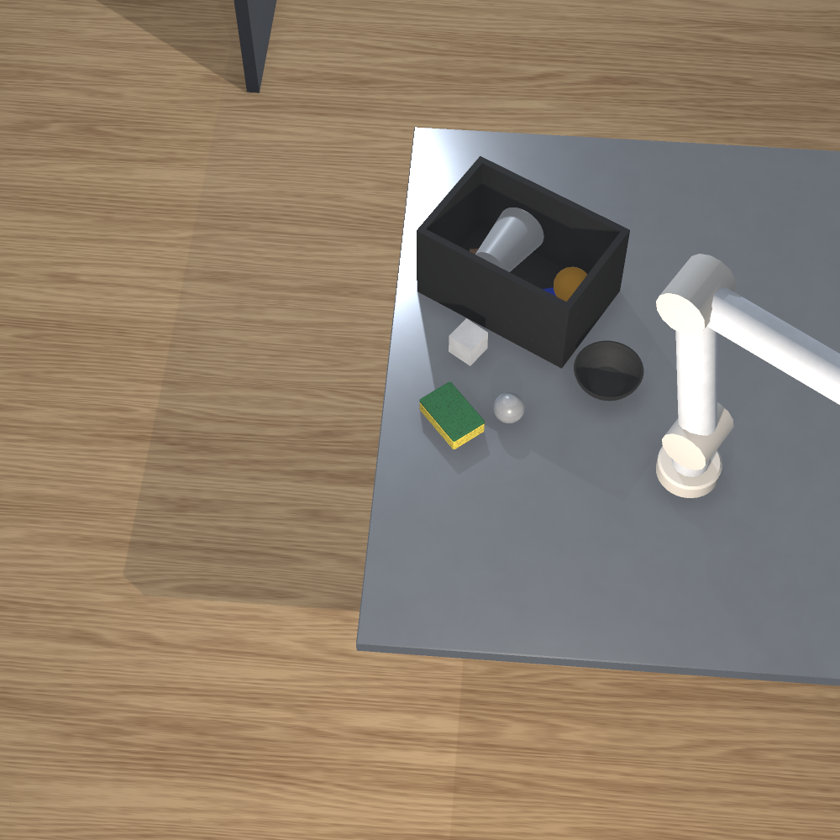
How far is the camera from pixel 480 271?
8.544ft

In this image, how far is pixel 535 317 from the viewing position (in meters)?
2.608

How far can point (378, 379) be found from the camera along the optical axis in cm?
364.1

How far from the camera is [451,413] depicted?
259.3cm

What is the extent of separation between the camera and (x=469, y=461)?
2.581m

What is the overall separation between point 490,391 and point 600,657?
0.515 meters

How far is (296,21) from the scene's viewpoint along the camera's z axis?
4274 mm

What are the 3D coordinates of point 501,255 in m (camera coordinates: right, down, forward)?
(0.140, -0.281, 2.664)

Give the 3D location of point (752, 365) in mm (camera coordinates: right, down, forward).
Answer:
(571, -93, 2679)

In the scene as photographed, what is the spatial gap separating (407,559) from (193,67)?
214.3 cm

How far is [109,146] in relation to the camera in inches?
158.83

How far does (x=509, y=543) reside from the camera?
2.498 meters

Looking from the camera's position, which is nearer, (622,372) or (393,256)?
(622,372)

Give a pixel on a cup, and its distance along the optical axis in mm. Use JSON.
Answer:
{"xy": [511, 238], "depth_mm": 2680}

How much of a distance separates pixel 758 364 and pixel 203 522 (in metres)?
1.345

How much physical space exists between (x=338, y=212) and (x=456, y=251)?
1.359 m

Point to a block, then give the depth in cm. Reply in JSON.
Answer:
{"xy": [468, 342], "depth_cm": 265.1}

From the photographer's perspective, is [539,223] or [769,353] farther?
[539,223]

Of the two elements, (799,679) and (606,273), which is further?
(606,273)
